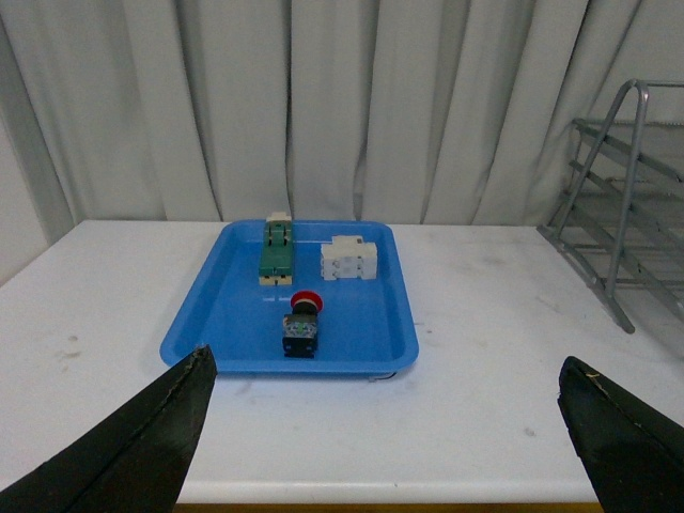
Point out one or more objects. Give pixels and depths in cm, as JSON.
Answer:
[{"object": "flat blue tray", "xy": [226, 322], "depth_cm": 51.4}, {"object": "white rectangular block", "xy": [350, 260], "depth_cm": 58.1}, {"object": "green-and-cream terminal block", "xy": [276, 251], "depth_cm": 60.6}, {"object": "button", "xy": [301, 326], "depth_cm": 46.6}]

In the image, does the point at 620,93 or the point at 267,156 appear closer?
the point at 620,93

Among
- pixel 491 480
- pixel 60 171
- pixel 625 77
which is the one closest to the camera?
pixel 491 480

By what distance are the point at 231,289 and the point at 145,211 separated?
0.277 m

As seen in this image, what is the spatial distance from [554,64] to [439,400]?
48.5cm

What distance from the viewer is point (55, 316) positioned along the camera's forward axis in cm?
51.8

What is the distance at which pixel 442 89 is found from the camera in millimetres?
614

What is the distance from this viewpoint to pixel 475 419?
401mm

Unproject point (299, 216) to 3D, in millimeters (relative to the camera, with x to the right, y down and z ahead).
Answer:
(-72, -80, 734)

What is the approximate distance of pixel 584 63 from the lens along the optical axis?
0.587 metres

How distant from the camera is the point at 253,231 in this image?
26.91 inches

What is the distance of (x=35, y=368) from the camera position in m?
0.444

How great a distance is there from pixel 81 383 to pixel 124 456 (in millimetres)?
437

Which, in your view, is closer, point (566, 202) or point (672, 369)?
point (672, 369)

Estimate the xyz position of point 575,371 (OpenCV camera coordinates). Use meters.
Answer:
(0.052, 0.024, 0.095)

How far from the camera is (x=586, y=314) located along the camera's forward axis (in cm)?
54.0

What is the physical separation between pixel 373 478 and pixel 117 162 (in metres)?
0.609

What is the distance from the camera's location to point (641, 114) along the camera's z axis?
0.477 m
